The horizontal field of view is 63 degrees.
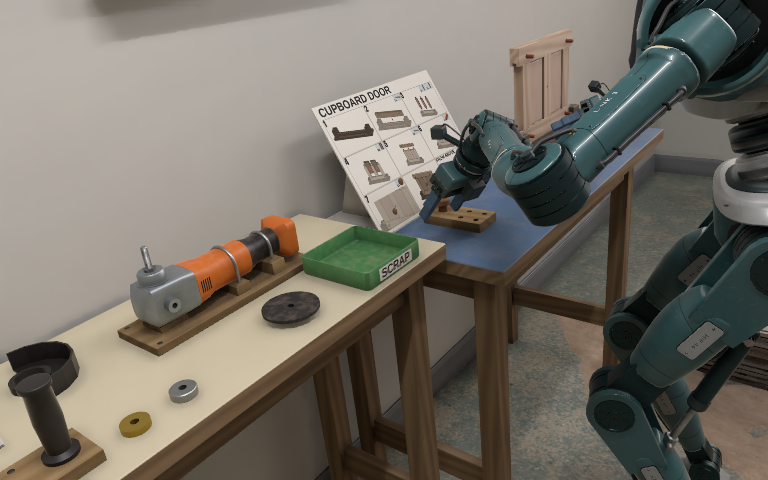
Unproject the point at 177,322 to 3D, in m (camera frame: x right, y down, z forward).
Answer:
(-0.310, 0.124, 0.931)

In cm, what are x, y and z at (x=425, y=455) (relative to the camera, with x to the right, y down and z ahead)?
(8.6, 44.7, 128.9)

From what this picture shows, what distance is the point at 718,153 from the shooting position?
135.48 inches

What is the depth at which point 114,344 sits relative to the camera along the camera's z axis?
0.928 meters

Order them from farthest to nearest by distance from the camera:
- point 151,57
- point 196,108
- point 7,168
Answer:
1. point 196,108
2. point 151,57
3. point 7,168

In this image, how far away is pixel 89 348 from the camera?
925 millimetres

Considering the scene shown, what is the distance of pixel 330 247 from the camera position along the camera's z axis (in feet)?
3.681

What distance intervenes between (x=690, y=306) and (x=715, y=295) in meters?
0.053

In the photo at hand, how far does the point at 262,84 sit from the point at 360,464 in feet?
2.923

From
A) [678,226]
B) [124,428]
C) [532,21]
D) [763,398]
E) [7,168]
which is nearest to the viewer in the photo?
[124,428]

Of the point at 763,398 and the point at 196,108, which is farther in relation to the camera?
the point at 763,398

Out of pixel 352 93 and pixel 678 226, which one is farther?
pixel 678 226

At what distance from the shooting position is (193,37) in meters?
1.091

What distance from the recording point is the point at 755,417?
1755 millimetres

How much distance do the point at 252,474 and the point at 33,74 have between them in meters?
0.941

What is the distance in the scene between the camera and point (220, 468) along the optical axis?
1.318 meters

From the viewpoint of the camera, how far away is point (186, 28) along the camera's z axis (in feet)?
3.533

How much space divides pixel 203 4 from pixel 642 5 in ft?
2.469

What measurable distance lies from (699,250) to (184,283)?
0.988 metres

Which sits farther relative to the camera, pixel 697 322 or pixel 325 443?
pixel 325 443

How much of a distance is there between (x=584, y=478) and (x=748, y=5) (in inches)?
48.30

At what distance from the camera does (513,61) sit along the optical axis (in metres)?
1.573

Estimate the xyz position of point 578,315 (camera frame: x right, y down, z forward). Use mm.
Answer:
(629, 244, 2009)
